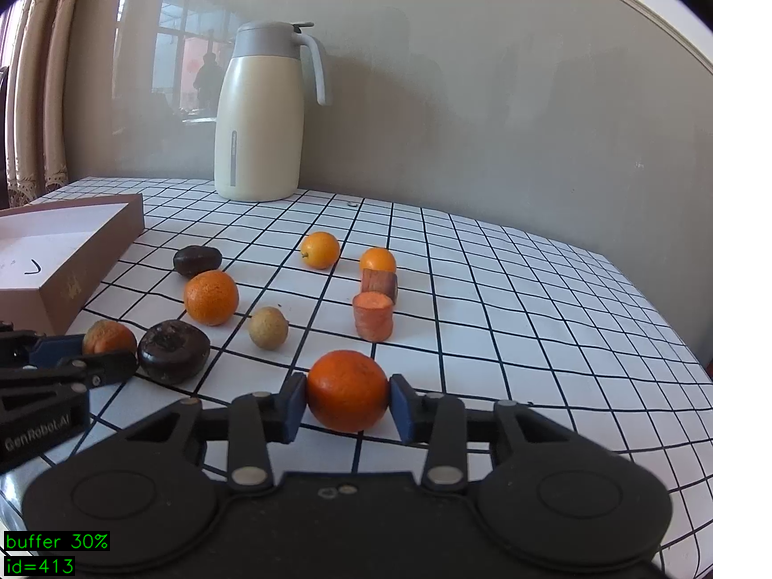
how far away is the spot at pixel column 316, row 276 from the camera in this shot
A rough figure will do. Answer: around 29 centimeters
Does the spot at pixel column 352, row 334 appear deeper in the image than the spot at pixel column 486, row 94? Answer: no
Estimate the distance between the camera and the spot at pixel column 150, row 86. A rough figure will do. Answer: around 48 centimeters
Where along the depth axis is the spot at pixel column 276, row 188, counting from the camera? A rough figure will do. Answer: around 45 centimeters
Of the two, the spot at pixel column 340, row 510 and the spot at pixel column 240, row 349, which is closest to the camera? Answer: the spot at pixel column 340, row 510
